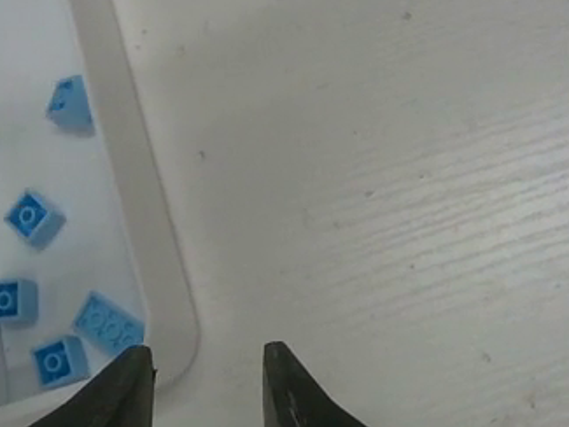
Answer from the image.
is the spot at pixel 468,244 more distant from the lens than the spot at pixel 179,105
Write 1 for yes and 0 for no. -> 0
What is the true 3D distance from the spot at pixel 435,41 to the spot at pixel 156,315? -> ~0.133 m
depth check: the spot at pixel 156,315 vs the spot at pixel 95,419, which is farther -> the spot at pixel 156,315
distance camera the spot at pixel 35,263 -> ~0.262 m
